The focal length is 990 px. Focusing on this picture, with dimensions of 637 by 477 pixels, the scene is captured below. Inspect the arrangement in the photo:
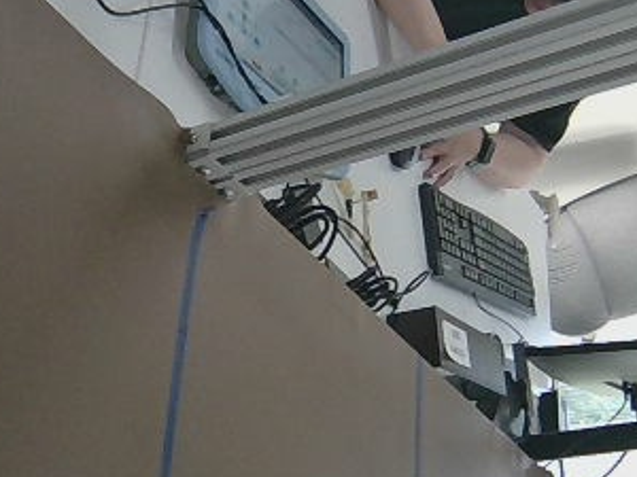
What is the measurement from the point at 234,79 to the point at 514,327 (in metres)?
0.877

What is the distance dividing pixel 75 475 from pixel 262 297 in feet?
0.909

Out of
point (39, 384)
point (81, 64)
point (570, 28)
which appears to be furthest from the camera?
point (81, 64)

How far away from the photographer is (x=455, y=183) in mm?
1646

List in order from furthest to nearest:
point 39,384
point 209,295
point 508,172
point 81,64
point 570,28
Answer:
point 508,172 → point 209,295 → point 81,64 → point 570,28 → point 39,384

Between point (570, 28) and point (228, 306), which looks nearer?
point (570, 28)

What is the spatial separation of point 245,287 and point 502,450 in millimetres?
576

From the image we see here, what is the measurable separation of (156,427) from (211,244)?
16.8cm

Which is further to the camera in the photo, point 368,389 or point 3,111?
point 368,389

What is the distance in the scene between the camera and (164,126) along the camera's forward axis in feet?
2.458

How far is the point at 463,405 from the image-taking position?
1169 mm

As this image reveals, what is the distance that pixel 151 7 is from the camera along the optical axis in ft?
3.171

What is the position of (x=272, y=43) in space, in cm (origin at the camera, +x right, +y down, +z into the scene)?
(-5.2, -21.7, 111.8)

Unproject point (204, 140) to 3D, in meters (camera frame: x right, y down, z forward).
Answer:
(-0.087, -0.075, 0.756)

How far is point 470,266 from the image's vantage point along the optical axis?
5.116 ft

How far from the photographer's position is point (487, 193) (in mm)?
1782

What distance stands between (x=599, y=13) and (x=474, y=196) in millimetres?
1084

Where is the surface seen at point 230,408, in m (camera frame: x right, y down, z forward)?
(-0.067, 0.130, 0.746)

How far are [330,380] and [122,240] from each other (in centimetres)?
29.4

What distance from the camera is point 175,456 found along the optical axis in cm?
67.5

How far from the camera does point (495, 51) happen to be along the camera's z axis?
65.7 centimetres

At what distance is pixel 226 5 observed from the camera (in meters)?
1.042

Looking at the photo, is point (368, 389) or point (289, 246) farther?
point (368, 389)
